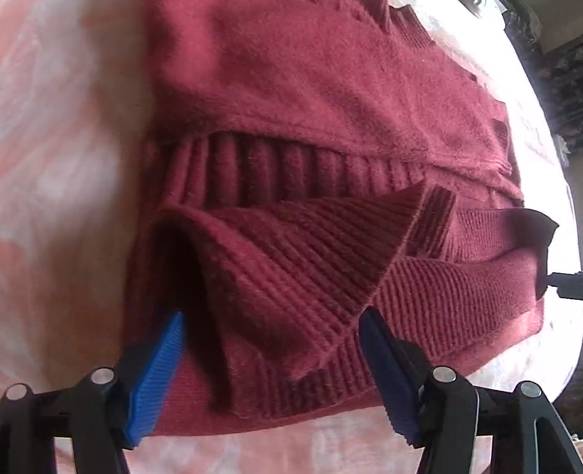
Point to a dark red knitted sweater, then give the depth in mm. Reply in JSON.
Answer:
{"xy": [314, 93], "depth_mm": 194}

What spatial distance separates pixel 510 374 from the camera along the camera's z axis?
12.30 inches

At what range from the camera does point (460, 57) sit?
404mm

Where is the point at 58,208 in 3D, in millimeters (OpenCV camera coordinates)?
(-120, -14, 133)

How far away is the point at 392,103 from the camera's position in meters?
0.242

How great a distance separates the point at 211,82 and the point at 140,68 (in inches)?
2.23

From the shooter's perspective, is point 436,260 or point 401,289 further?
point 436,260

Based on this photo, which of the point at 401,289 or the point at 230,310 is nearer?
the point at 230,310

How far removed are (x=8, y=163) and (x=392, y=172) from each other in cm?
26.4

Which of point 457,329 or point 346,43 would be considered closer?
point 457,329

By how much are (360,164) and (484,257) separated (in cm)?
17.8

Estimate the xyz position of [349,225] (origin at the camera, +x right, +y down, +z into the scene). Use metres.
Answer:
(0.026, -0.005, 0.145)

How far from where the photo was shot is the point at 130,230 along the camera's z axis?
0.494ft

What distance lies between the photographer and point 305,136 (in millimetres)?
186

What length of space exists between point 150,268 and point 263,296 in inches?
2.15

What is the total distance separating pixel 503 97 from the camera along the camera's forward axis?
0.468m

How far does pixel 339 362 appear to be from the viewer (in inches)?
5.59

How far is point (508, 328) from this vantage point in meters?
0.237
